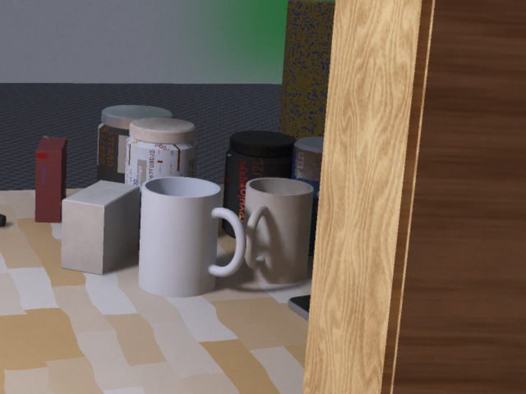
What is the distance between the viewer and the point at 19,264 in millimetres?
1099

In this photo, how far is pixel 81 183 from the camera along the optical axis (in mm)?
3723

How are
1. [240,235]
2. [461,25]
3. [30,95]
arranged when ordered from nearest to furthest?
1. [461,25]
2. [240,235]
3. [30,95]

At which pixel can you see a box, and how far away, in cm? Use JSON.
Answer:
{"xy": [50, 179], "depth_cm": 122.6}

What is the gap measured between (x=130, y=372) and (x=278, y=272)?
0.848 ft

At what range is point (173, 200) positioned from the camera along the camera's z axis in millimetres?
1014

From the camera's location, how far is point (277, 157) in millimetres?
1195

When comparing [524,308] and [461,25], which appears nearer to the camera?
[461,25]

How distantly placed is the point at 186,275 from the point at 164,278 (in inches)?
0.82

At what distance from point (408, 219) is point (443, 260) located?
1.02 inches

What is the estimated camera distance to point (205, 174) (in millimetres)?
3955

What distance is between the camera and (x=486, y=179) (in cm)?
49.6

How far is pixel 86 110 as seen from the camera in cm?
493.3

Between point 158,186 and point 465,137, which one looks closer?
point 465,137

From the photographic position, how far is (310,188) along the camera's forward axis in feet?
3.63

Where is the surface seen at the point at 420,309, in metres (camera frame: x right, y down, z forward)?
(0.074, 0.053, 0.510)

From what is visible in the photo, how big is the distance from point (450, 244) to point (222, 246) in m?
0.71

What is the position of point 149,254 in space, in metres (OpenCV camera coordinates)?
(-0.108, 0.056, 1.038)
